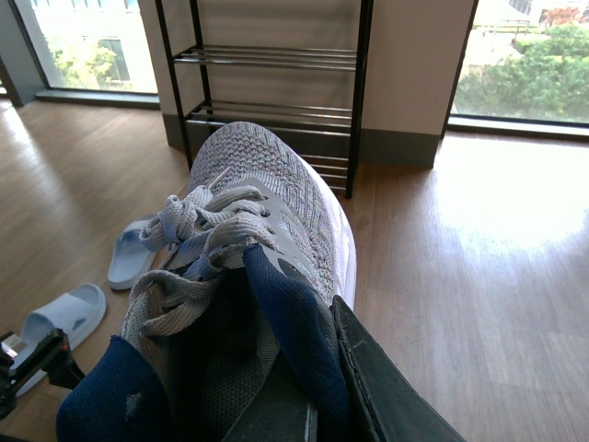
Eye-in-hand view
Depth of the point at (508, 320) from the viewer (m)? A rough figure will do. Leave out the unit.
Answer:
0.71
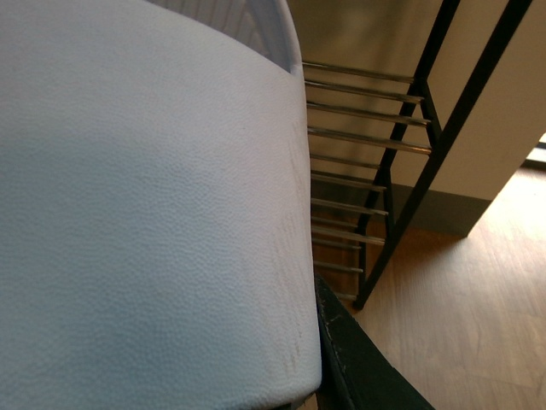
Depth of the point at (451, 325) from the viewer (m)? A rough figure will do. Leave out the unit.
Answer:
0.62
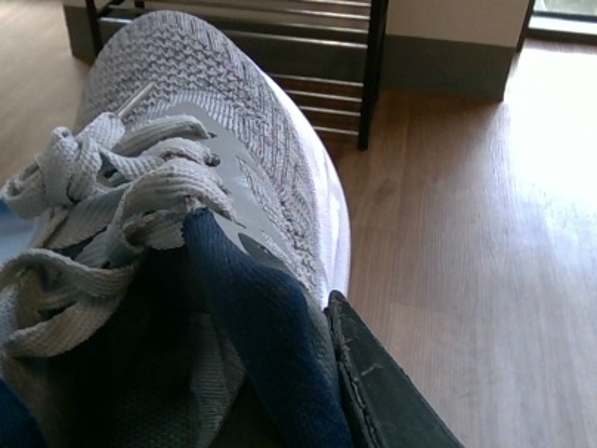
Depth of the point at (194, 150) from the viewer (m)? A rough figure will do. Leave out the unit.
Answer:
0.12
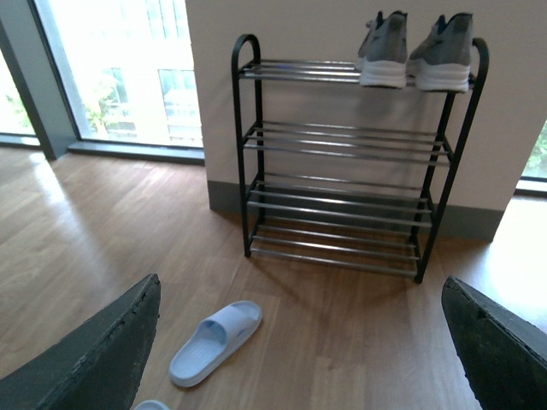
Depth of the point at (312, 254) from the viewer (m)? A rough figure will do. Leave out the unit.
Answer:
0.95
